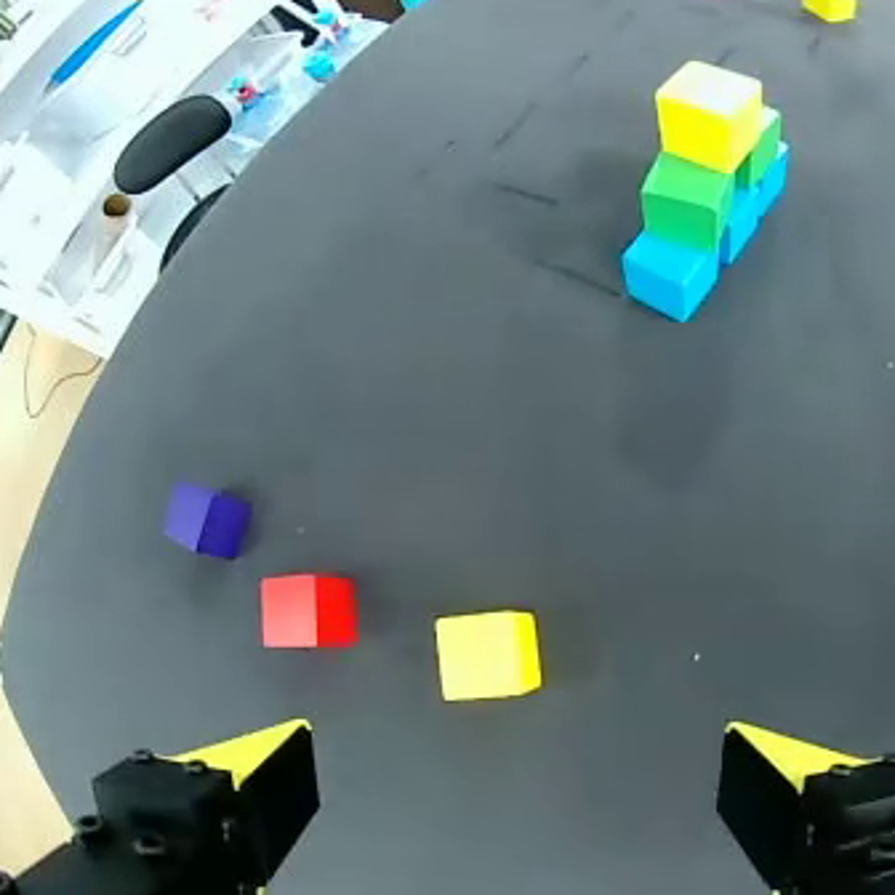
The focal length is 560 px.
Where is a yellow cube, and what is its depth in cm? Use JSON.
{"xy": [491, 653], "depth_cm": 19.3}
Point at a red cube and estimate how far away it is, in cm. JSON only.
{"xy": [307, 608], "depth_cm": 21.8}
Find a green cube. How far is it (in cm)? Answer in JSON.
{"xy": [685, 195], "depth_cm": 17.4}
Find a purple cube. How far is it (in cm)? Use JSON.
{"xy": [206, 520], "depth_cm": 24.5}
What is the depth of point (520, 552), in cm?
22.8
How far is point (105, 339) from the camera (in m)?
1.143
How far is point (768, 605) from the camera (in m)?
0.197
